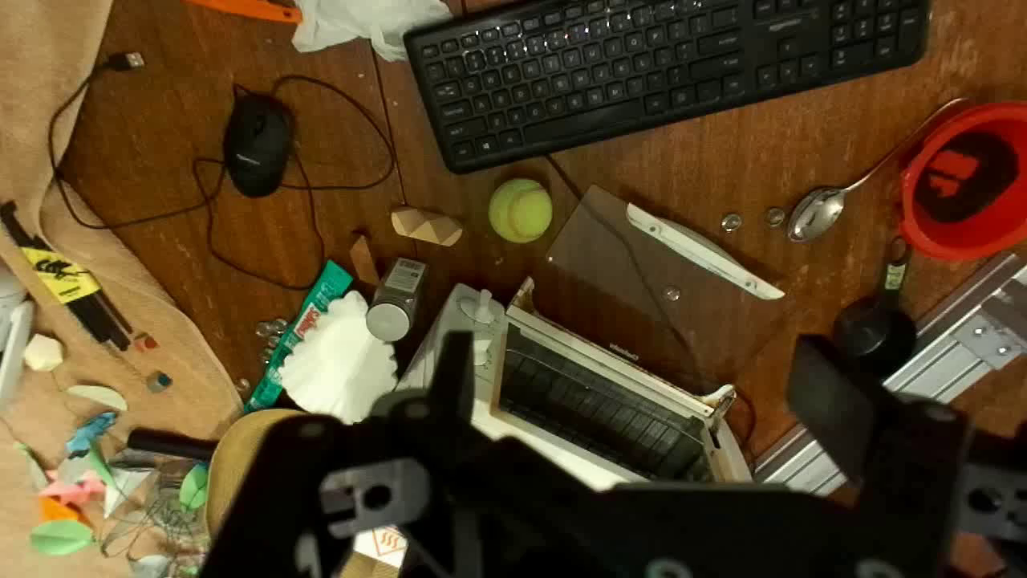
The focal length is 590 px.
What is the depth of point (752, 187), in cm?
60.0
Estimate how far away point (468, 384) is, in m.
0.14
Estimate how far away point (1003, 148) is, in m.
0.56
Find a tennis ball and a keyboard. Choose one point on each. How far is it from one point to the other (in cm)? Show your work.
Tennis ball: at (522, 203), depth ≈ 56.1 cm
Keyboard: at (550, 75), depth ≈ 54.1 cm
Gap across the image ≈ 11.8 cm
Depth gap = 56.1 - 54.1 = 2.0 cm
Total distance = sqrt(gap across the image^2 + depth gap^2) = sqrt(11.8^2 + 2.0^2) = 12.0 cm
